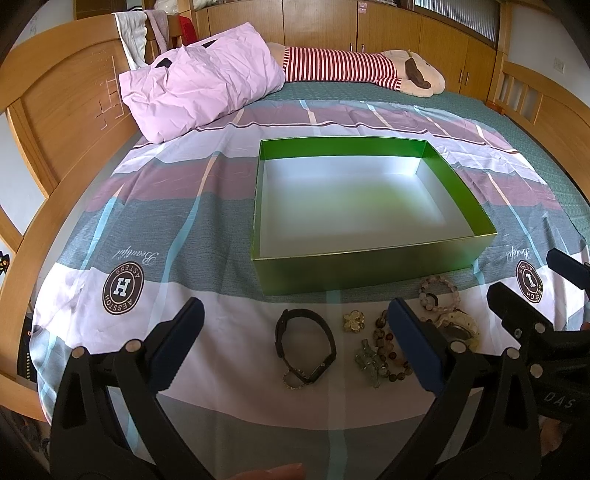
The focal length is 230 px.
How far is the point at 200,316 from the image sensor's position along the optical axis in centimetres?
10.1

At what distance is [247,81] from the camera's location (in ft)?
1.875

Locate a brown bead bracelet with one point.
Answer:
(390, 347)

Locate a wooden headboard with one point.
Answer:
(62, 122)

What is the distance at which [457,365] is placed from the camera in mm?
52

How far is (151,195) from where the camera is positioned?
356 mm

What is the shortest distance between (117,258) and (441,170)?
0.518 m

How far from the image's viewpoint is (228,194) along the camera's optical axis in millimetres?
344

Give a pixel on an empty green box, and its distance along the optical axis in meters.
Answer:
(372, 275), 0.220 meters

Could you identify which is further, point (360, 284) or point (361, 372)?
point (360, 284)

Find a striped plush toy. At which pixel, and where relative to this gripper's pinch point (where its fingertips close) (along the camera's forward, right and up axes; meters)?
(353, 70), offset (0.655, 0.259, 0.760)

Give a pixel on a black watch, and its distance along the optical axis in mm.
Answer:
(305, 345), 202 mm

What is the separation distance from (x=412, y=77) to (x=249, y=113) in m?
0.753

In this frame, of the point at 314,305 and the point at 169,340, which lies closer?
the point at 169,340

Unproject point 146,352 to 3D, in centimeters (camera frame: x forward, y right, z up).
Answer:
(6.1, -5.4, -4.2)

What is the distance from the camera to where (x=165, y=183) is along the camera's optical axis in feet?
1.238

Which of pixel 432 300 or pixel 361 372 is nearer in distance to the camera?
pixel 361 372

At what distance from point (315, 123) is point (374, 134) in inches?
5.62

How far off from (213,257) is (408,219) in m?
0.270

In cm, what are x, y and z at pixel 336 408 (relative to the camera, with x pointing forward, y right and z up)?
(15.9, 3.7, -15.7)

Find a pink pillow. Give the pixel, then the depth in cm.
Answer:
(199, 88), 48.7 cm

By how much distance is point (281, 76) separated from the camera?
667mm

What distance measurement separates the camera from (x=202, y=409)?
0.510 ft
